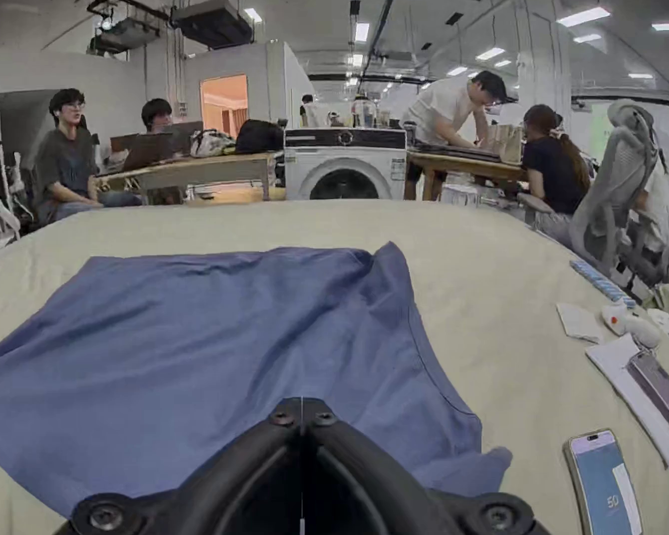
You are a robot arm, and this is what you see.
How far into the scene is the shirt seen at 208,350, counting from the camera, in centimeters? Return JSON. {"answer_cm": 27.8}
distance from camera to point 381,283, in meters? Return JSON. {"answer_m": 0.374}
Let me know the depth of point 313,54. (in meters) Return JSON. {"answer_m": 6.474}
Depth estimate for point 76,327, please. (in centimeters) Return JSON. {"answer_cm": 27.1}
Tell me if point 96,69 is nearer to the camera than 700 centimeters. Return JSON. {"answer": true}
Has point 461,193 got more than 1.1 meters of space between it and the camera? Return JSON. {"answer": true}
